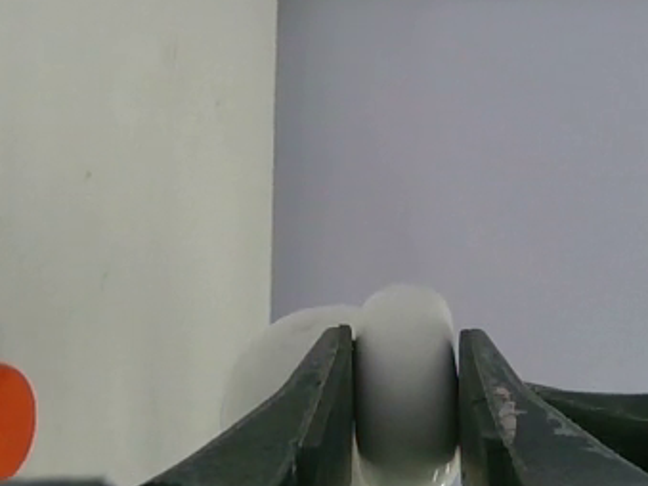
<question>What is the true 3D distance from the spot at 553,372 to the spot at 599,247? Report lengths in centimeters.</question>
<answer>14.7 cm</answer>
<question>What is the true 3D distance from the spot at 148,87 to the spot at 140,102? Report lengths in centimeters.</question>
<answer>1.8 cm</answer>
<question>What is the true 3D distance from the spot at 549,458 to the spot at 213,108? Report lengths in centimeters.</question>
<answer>56.2 cm</answer>
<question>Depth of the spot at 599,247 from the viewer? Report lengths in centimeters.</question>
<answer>79.7 cm</answer>
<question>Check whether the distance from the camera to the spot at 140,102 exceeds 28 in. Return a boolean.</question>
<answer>false</answer>
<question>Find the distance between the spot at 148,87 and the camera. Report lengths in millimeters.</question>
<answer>493 mm</answer>
